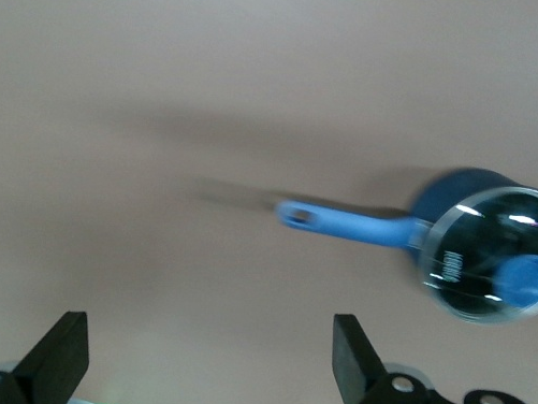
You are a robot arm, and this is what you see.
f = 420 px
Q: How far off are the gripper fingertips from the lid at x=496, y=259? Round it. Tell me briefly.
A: The gap is 41cm.
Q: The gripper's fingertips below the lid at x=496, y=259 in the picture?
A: Yes.
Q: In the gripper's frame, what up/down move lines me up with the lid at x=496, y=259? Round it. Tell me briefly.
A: The gripper should go 6cm down.
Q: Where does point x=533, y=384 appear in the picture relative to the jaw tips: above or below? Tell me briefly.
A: Point x=533, y=384 appears below the jaw tips in the picture.
